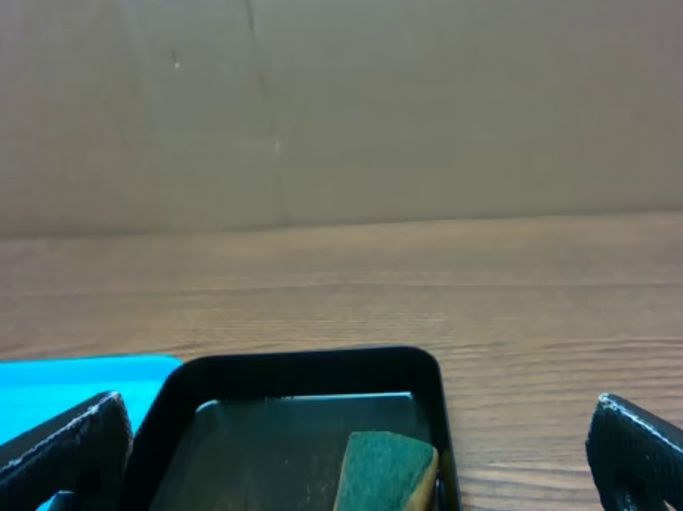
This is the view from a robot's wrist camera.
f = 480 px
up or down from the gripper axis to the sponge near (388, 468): down
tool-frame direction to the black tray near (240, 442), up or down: down
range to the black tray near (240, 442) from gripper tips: 10.2 in
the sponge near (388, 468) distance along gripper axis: 4.5 in
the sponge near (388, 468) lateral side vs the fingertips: right
